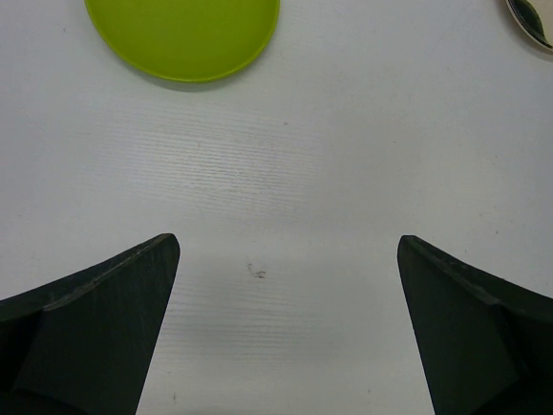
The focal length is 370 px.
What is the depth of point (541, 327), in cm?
6.0
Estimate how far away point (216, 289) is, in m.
0.306
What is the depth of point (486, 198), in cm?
36.1
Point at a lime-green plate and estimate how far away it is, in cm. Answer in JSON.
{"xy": [183, 21], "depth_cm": 30.6}
